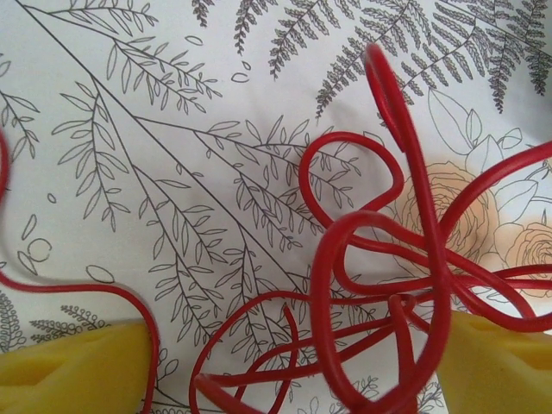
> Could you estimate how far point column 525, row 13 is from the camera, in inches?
The depth of point column 525, row 13 is 4.8 in.
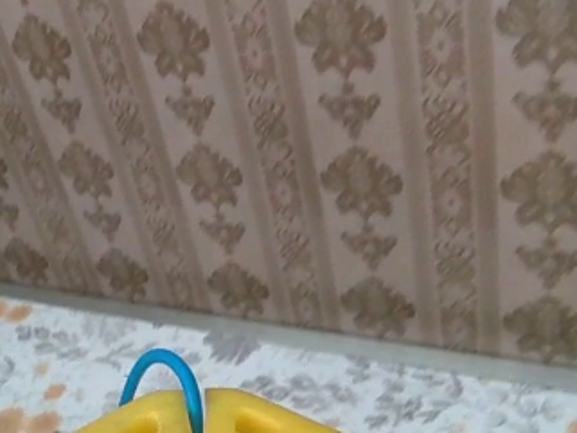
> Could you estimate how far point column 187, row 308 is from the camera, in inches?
The depth of point column 187, row 308 is 30.2 in.
